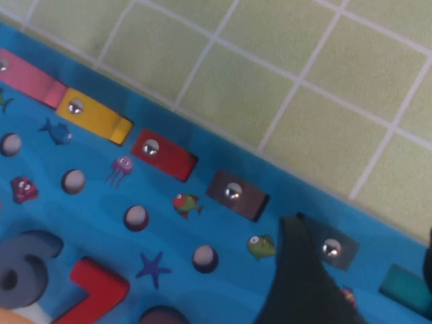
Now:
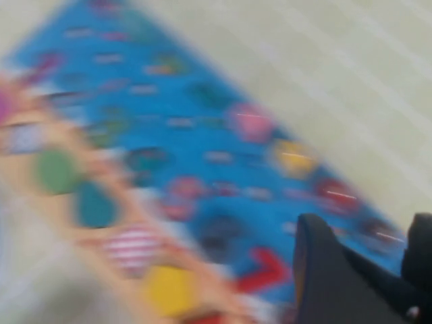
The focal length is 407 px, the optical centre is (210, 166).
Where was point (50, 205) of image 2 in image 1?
out of view
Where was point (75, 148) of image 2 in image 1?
out of view
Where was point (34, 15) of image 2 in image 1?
out of view
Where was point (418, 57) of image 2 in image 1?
out of view
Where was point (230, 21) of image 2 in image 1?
out of view
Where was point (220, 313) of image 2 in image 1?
out of view
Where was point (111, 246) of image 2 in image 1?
out of view
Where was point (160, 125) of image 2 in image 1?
out of view
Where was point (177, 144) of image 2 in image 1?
out of view
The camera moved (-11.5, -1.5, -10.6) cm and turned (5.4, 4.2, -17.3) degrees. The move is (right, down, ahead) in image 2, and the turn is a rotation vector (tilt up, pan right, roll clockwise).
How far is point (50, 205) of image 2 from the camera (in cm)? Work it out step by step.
Match in image 1: out of view, so can't triangulate
Depth by eye ≈ 31.7 cm
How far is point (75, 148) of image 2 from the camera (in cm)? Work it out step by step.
Match in image 1: out of view, so can't triangulate
Depth by eye ≈ 32.6 cm
